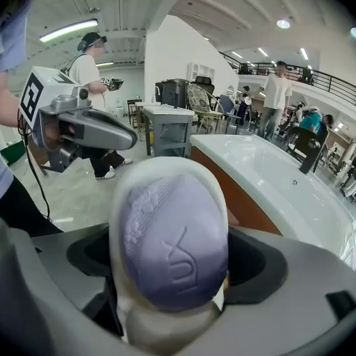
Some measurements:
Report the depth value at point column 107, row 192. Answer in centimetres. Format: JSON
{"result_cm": 110.8}

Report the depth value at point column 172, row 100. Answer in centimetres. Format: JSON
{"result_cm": 218.2}

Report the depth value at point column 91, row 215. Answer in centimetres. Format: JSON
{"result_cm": 86.0}

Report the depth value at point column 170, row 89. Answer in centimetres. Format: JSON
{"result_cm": 205.7}

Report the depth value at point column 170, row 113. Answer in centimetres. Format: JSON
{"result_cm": 83.9}

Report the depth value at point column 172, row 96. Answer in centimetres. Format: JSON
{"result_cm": 214.5}

